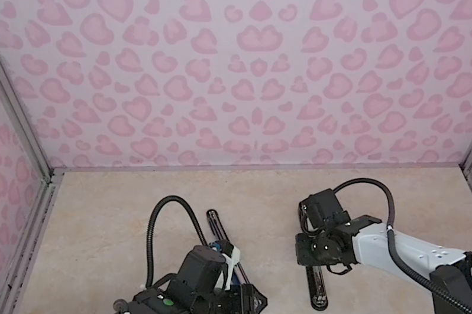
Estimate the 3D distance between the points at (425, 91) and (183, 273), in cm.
78.4
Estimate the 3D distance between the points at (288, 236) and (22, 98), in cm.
73.0
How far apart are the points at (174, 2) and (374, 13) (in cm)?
42.2
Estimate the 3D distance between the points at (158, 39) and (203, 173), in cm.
38.1
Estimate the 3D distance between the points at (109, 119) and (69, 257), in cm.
36.2
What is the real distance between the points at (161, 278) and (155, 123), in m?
0.567
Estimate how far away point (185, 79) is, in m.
1.056
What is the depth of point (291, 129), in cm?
116.9
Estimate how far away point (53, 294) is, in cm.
99.2
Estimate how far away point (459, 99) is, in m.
1.107
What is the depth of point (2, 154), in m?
1.056
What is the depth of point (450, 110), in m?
1.132
